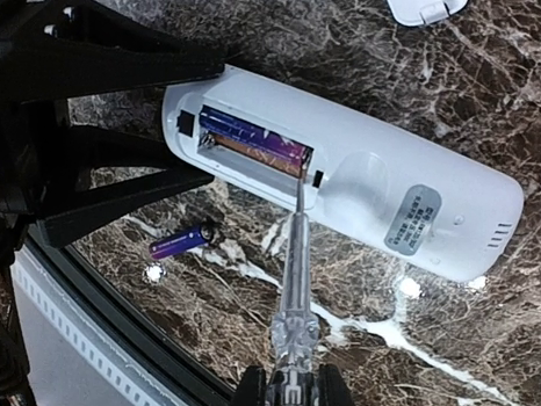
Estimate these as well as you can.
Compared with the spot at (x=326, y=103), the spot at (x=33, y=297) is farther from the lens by 0.20 metres.
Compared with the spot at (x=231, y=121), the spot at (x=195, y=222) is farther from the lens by 0.06 metres.
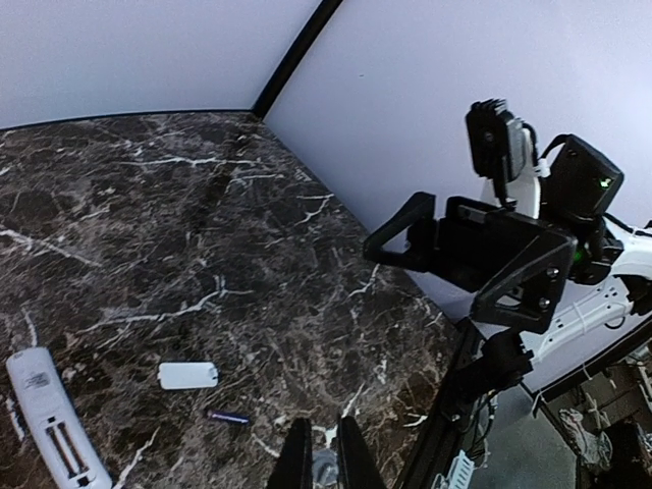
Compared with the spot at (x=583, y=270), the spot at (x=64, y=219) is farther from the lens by 0.08 metres.
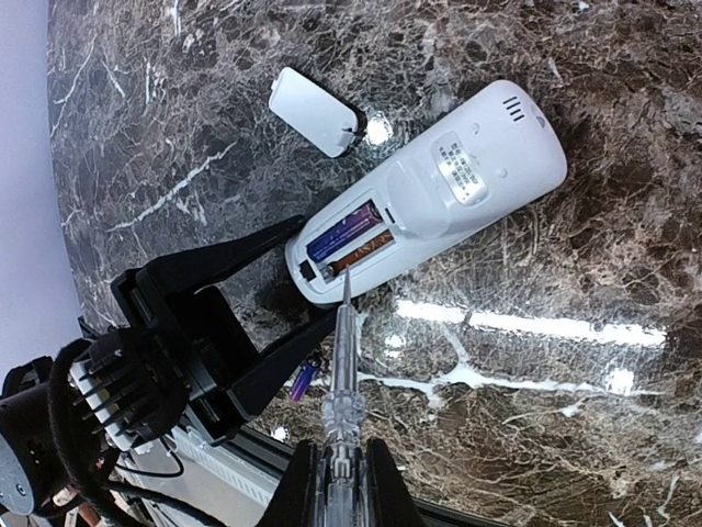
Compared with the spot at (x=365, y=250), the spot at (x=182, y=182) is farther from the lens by 0.11 metres.
